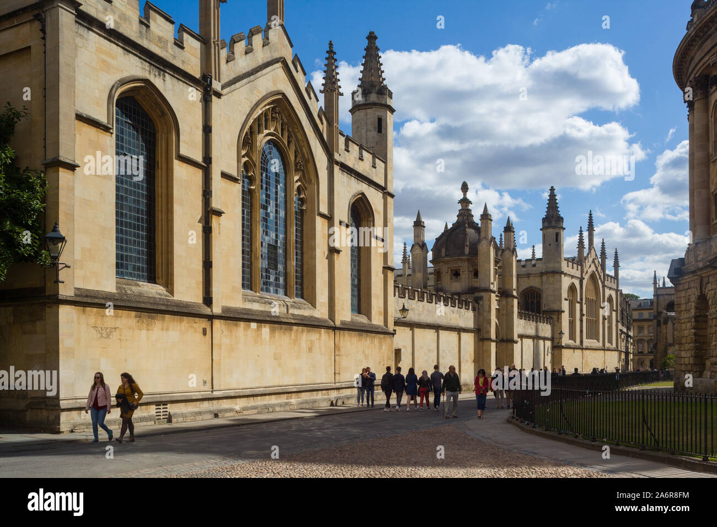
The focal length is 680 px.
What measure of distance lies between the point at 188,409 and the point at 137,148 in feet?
23.0

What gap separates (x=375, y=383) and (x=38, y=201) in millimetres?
18737

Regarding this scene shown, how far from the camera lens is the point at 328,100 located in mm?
27609

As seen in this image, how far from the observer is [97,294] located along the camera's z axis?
50.3 feet

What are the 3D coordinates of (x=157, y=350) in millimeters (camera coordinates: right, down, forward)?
(-5062, 2187, 17031)

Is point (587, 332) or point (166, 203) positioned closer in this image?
point (166, 203)

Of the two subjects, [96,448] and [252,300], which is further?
[252,300]

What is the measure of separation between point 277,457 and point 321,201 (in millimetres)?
16335

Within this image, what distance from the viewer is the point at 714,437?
13.0 m

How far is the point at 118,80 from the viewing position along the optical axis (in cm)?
1653

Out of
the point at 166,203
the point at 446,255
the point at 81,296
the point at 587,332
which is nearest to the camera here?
the point at 81,296

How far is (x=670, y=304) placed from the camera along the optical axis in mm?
52062

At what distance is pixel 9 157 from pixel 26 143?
0.98m

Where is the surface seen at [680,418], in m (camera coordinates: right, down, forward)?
(6.52, 3.15, 13.70)

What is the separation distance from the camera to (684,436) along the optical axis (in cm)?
1270

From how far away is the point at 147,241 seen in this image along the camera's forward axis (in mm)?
17938

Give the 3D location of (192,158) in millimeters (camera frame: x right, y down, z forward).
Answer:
(-4637, -2939, 18922)

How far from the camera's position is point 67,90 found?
14.9 m

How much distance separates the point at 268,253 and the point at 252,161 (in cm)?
322

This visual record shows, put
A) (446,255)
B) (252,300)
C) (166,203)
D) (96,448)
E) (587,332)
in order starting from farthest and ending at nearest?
1. (587,332)
2. (446,255)
3. (252,300)
4. (166,203)
5. (96,448)

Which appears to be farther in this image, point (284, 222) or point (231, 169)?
point (284, 222)

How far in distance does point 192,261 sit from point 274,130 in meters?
7.13

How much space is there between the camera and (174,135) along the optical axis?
60.5 ft
